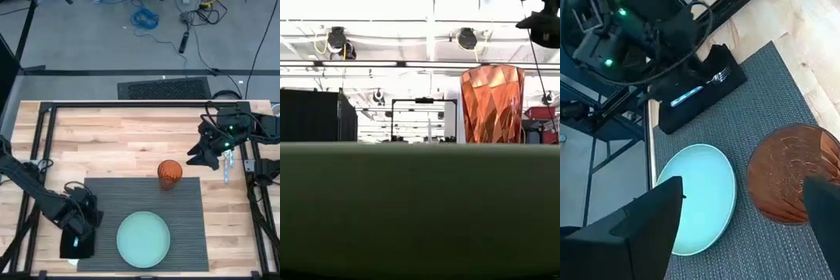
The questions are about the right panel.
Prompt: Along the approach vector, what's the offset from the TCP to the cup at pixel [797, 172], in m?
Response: About 0.092 metres.

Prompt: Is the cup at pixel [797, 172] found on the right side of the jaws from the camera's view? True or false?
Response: True.

